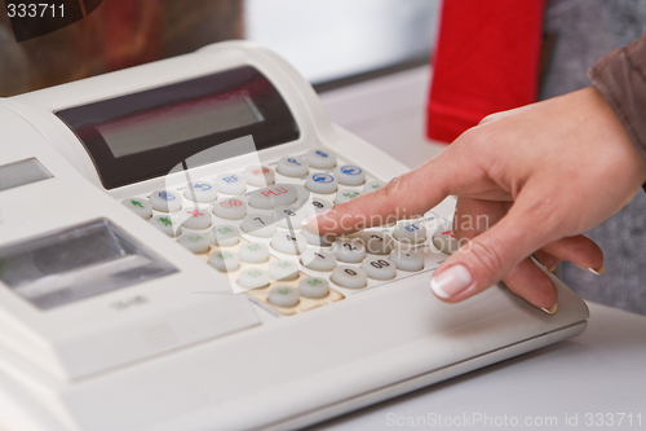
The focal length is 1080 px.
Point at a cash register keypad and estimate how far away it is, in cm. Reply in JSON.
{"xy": [279, 237], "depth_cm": 50.4}
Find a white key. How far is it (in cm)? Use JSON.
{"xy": [273, 197], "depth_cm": 53.1}
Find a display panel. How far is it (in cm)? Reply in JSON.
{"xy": [180, 123], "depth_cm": 56.1}
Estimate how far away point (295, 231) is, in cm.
51.4
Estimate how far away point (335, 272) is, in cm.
48.9
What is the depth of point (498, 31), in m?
0.75
